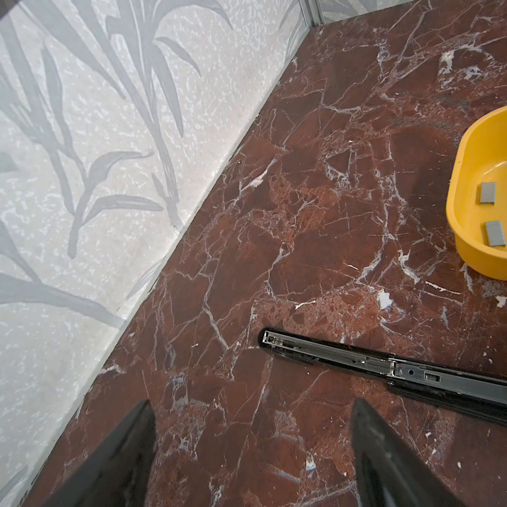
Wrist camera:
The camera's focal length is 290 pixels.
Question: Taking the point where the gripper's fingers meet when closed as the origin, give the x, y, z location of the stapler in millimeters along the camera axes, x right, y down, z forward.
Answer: (160, 52, 146)

